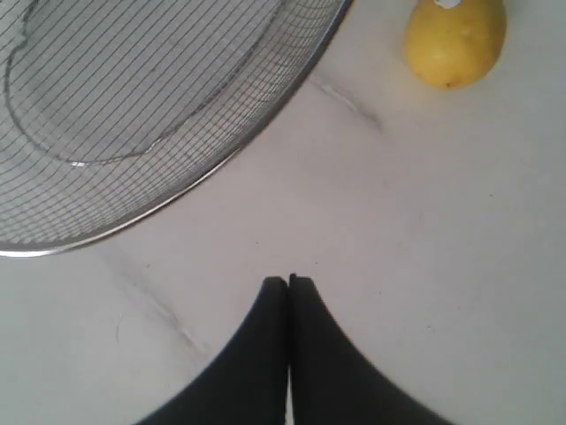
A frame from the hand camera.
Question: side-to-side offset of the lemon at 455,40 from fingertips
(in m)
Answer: 0.091 m to the right to line up with the lemon at 455,40.

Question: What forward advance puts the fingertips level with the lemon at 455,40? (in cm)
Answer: Something like 14.9 cm.

